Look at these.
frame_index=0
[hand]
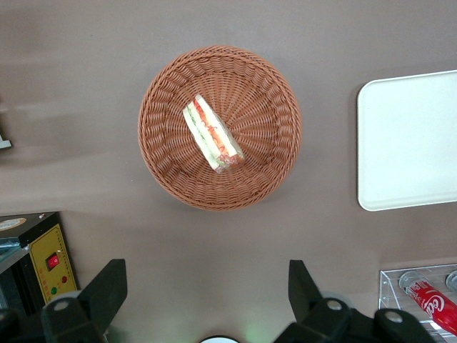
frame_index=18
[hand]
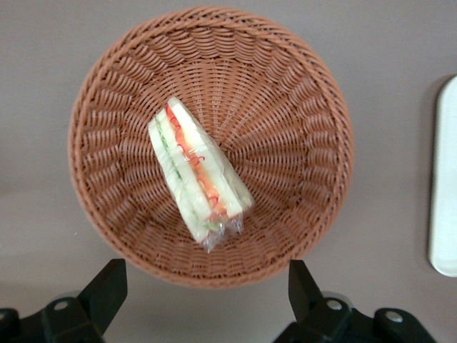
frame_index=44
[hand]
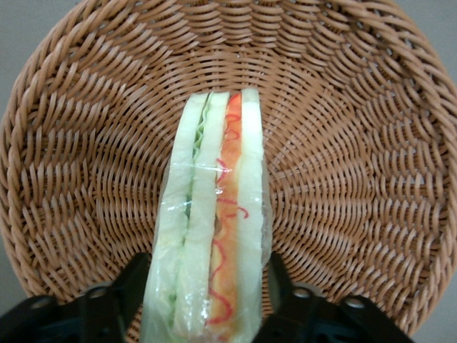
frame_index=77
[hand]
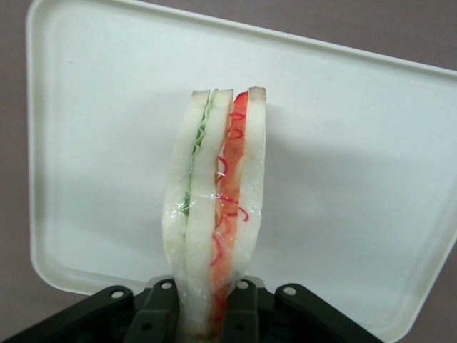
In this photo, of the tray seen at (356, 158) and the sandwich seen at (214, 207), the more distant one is the tray.
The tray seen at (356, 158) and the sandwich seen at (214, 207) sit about 0.160 m from each other.
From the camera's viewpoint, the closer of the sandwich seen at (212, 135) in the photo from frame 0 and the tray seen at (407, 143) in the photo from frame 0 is the sandwich.
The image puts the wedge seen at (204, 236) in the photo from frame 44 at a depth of 0.123 m.
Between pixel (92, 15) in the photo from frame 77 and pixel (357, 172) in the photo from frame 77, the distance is 0.248 m.
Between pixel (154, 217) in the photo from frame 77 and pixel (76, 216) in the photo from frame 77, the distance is 0.074 m.
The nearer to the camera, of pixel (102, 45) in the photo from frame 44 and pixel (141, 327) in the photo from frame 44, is pixel (141, 327) in the photo from frame 44.
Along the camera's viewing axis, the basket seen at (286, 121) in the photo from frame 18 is 0.314 m out.
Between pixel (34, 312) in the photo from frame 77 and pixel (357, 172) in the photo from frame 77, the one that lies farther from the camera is pixel (34, 312) in the photo from frame 77.
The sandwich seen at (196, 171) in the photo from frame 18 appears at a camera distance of 0.242 m.
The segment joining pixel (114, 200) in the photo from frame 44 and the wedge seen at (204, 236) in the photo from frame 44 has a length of 0.120 m.
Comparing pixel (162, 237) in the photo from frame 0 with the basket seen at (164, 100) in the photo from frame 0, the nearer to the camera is the basket seen at (164, 100) in the photo from frame 0.
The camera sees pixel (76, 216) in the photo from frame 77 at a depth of 0.261 m.
